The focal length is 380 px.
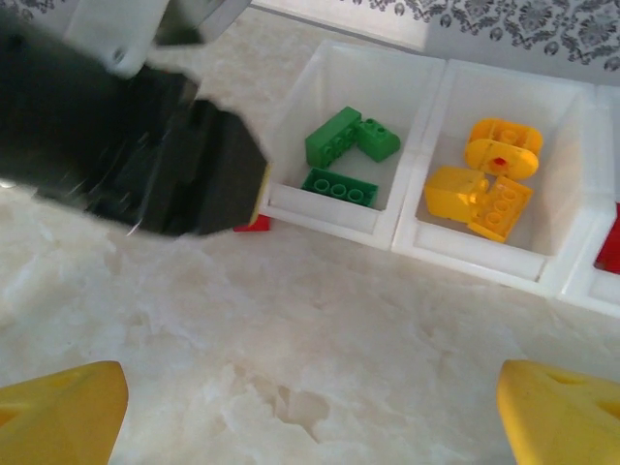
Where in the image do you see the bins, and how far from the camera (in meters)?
[329, 216], 0.307 meters

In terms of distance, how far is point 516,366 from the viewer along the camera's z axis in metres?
0.087

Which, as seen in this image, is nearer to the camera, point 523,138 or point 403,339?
point 403,339

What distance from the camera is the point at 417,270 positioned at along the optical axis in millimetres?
317

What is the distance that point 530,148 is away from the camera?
13.18 inches

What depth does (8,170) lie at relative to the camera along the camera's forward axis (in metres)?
0.121

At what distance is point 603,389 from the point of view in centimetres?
7.4

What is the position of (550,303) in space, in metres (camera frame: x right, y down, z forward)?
(0.188, 0.053, 0.296)

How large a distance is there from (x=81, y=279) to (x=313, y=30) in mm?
430

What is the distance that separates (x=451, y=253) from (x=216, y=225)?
0.610 ft

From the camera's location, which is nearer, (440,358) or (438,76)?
(440,358)

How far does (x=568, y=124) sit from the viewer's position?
31.4 centimetres

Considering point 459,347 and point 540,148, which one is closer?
point 459,347

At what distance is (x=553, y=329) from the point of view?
284 millimetres

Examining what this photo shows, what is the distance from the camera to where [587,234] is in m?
0.250

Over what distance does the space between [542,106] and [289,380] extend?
0.316 m

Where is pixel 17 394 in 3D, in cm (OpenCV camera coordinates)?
(-5.6, 3.0, 7.3)

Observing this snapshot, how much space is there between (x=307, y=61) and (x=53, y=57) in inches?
16.12
